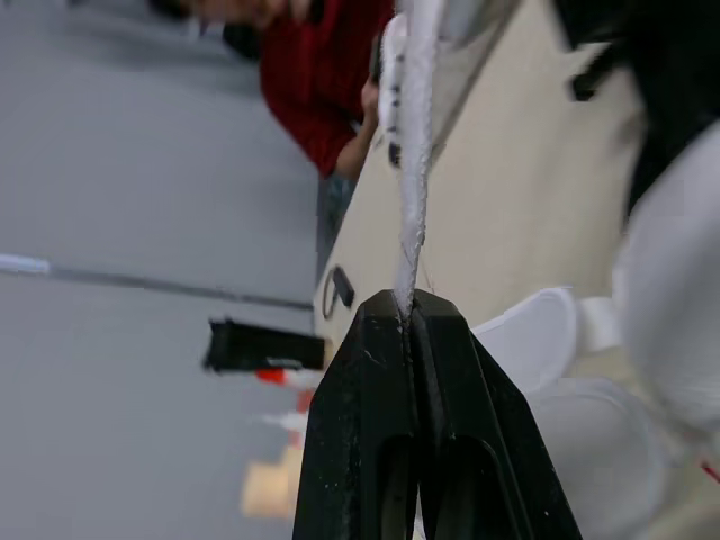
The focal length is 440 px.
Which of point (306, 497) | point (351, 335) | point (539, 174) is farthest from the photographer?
point (539, 174)

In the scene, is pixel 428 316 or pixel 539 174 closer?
pixel 428 316

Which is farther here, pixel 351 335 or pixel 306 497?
pixel 351 335

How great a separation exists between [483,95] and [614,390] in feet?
1.00

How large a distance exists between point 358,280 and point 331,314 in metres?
0.13

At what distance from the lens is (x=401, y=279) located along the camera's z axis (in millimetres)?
84

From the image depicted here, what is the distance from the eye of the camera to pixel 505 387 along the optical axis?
0.07 meters

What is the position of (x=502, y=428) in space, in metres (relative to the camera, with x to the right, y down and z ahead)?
(0.020, 0.022, 0.061)

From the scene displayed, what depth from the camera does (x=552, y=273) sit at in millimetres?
257

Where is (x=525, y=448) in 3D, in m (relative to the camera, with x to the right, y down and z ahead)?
(0.023, 0.024, 0.060)

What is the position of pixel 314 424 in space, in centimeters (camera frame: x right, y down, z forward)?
(-0.6, 2.2, 6.2)

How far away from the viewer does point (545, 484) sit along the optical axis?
5.6 centimetres

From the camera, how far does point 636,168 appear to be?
0.20 m

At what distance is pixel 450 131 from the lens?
1.416 feet

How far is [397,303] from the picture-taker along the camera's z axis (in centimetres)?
8.4

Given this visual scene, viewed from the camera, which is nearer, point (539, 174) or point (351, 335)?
point (351, 335)

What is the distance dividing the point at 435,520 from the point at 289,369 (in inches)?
24.14

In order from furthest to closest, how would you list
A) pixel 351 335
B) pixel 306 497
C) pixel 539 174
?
1. pixel 539 174
2. pixel 351 335
3. pixel 306 497

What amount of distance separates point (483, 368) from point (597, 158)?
0.705ft

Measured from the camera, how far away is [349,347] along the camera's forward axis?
73 millimetres

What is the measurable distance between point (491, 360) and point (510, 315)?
0.13 meters

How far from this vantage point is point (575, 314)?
15.2 centimetres
